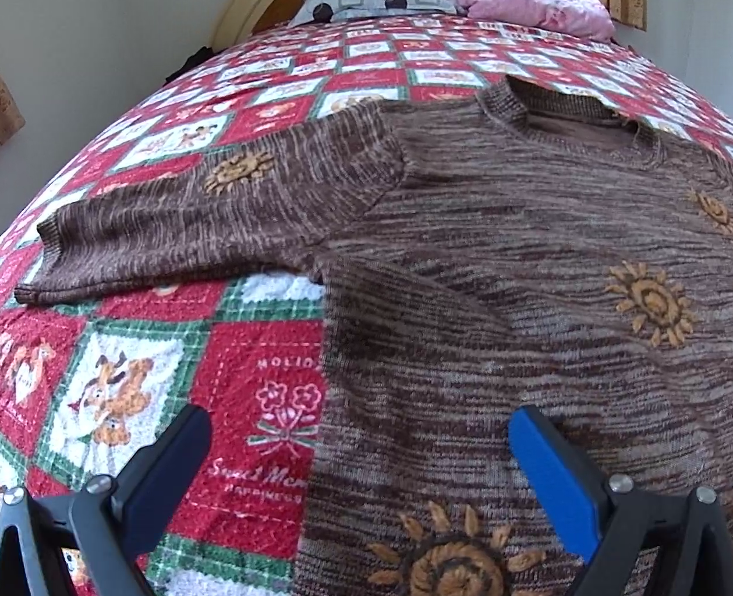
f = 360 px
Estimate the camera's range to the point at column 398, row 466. Maybe 101 mm.
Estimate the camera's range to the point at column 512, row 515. Maybe 87 mm.
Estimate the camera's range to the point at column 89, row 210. Maybe 210 mm.
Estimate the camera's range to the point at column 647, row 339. Maybe 119 mm.
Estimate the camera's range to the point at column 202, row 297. Maybe 167 mm.
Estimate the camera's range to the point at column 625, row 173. Maybe 204 mm.
